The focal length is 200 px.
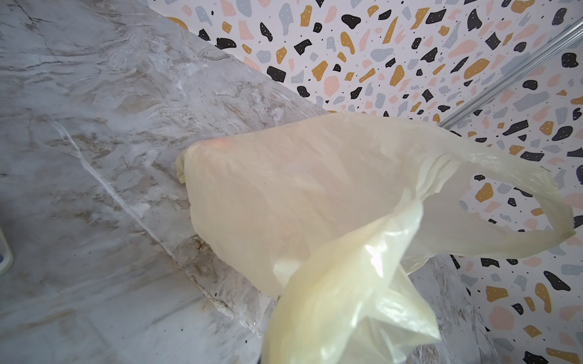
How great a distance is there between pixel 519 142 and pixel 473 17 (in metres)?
0.388

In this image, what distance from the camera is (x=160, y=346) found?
0.197m

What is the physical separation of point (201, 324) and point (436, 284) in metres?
0.587

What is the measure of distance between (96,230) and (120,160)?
8.5 centimetres

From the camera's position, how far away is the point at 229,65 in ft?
1.573

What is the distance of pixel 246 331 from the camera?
9.61 inches

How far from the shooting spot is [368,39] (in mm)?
542

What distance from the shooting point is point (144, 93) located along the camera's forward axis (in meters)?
0.317

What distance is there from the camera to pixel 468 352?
480 mm

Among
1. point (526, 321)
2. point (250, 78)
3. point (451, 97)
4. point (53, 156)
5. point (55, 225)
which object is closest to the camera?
point (55, 225)

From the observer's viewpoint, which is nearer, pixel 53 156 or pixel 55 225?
pixel 55 225

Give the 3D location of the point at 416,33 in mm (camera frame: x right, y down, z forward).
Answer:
(340, -388, 544)

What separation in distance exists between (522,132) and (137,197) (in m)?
1.010

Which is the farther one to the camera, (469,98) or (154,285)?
(469,98)

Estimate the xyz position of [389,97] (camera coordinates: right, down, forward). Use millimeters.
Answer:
(340, -291, 689)

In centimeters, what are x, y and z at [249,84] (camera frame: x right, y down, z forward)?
(-9.3, -23.3, 48.8)

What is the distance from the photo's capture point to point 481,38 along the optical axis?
570 mm

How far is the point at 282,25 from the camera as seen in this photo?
49.6 centimetres

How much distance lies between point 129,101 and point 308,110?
426mm

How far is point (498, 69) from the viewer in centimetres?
64.9

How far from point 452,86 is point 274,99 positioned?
0.614 meters

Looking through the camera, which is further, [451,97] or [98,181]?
[451,97]

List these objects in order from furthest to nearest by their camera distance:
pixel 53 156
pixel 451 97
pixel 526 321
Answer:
pixel 451 97
pixel 526 321
pixel 53 156
